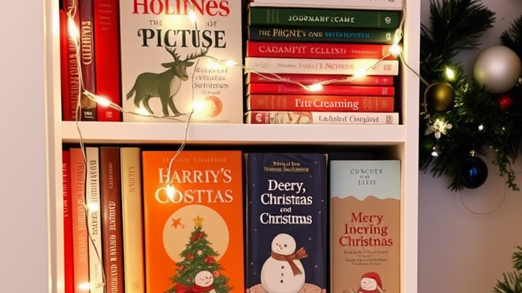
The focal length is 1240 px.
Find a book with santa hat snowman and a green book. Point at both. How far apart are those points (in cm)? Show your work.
Book with santa hat snowman: at (365, 243), depth ≈ 152.1 cm
Green book: at (324, 17), depth ≈ 148.8 cm
Gap across the image ≈ 27.7 cm
Depth gap = 152.1 - 148.8 = 3.3 cm
Distance = √(gap across the image² + depth gap²) = √(27.7² + 3.3²) = 27.9 cm
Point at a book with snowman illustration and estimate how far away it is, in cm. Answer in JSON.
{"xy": [286, 241], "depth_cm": 150.2}
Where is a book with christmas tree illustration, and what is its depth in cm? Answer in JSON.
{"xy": [194, 241], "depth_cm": 149.0}
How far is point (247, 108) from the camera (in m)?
1.50
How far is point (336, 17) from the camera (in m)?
1.49
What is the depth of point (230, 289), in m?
1.50
